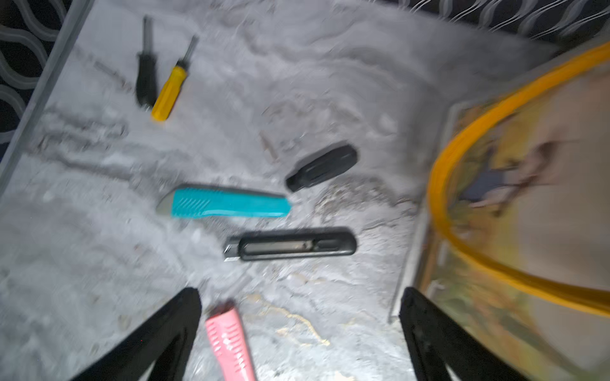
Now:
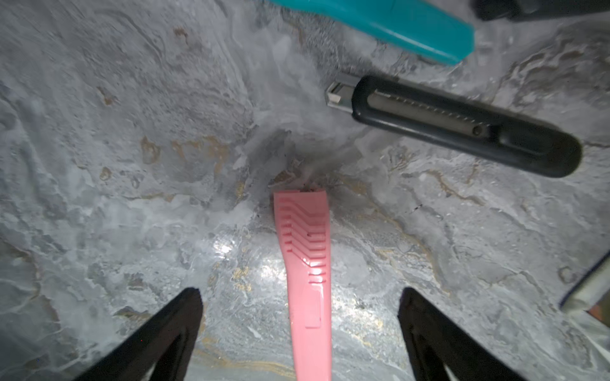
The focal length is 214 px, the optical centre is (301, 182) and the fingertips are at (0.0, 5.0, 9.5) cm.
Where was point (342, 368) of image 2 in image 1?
out of view
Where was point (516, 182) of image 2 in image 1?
[339, 261]
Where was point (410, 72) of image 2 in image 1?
[266, 225]
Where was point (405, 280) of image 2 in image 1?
[299, 344]
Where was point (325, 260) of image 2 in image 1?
[242, 352]
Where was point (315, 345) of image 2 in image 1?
out of view
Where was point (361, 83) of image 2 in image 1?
[240, 243]
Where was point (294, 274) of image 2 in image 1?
[225, 369]
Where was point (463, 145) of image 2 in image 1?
[302, 254]
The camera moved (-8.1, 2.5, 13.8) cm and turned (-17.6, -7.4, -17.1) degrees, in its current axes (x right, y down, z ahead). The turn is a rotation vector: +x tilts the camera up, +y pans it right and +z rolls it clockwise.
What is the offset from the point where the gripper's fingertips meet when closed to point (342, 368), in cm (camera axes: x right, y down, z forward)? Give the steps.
Same point in image 1: out of view, so can't triangulate
Depth ≈ 15.3 cm
Right of the camera ≈ 2.9 cm
Down from the camera ≈ 12.6 cm
Offset = (right, down, depth) − fingertips = (2.9, 12.6, 15.3) − (0.0, 5.0, 9.5) = (2.9, 7.6, 5.8) cm
Between the fingers? no
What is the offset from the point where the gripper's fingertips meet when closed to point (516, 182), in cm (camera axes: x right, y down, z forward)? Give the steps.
Same point in image 1: (339, 261)
Lens distortion: small
With the camera's turn undone = (339, 261) rotated by (17.6, 7.4, 17.1) degrees = (350, 205)
Disparity in x = 350 − 516 = -166 px
Pixels from centre = 350 − 301 = 49 px
Depth = (focal length × move right − pixels from centre × move ahead) ÷ disparity = (214 × (-8.1) − 49 × 13.8) ÷ (-166) = (-1733.4 − 676.2) ÷ (-166) = -2409.6 ÷ (-166) = 14.5 cm
Right of the camera = (x − centre x) × depth ÷ focal length = (516 − 301) × 14.5 ÷ 214 = 14.6 cm
Down from the camera = (y − centre y) × depth ÷ focal length = (182 − 182) × 14.5 ÷ 214 = 0.0 cm
Offset = (right, down, depth) − fingertips = (14.6, 0.0, 14.5) − (0.0, 5.0, 9.5) = (14.6, -5.0, 5.0) cm
Between the fingers? no
